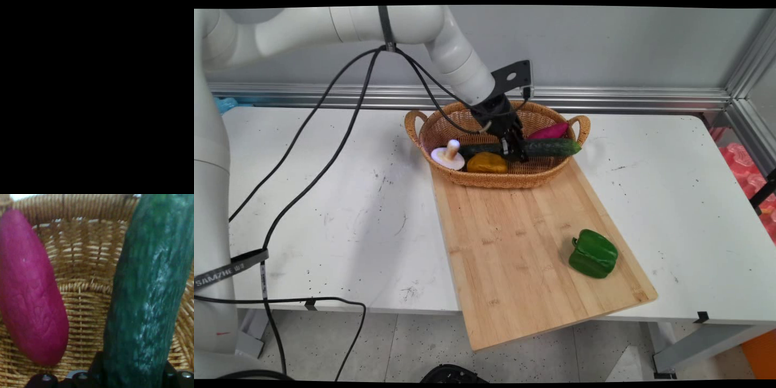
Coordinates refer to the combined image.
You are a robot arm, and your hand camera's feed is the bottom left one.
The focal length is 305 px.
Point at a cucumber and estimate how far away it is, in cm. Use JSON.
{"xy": [152, 306], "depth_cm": 13.3}
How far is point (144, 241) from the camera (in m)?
0.130
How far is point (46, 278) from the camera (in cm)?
21.5
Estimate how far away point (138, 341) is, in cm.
13.6
